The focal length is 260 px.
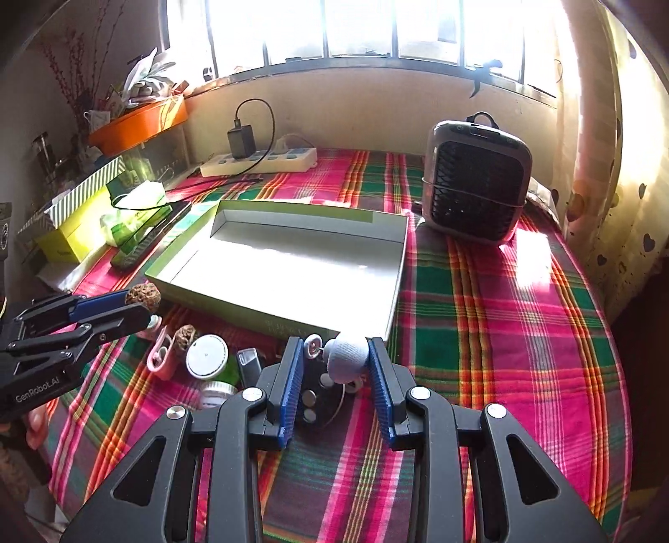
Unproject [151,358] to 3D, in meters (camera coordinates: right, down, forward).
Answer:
(-0.152, 0.066, 0.170)

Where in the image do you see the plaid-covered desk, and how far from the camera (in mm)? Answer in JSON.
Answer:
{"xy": [502, 333], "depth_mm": 185}

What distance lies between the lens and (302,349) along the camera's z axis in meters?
0.113

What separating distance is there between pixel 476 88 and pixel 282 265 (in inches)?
19.67

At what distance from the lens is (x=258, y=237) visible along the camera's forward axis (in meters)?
0.295

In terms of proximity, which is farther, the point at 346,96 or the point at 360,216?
the point at 346,96

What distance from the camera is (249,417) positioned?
0.230 ft

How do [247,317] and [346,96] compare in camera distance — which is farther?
[346,96]

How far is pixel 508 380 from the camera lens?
0.156m

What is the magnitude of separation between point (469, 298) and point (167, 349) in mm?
274

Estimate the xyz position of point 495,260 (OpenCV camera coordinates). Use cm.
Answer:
(18.5, -2.2, 24.9)

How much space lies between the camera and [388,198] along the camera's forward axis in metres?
0.352

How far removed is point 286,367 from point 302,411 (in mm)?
78

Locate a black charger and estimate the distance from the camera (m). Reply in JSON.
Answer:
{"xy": [241, 140], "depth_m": 0.437}

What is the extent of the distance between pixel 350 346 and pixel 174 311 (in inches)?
8.07

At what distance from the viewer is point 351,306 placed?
218mm

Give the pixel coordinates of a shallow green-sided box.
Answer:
[268,310]

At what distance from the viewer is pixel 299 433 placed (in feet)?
0.485

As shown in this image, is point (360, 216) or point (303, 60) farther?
point (303, 60)

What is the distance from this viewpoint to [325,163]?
46.5cm
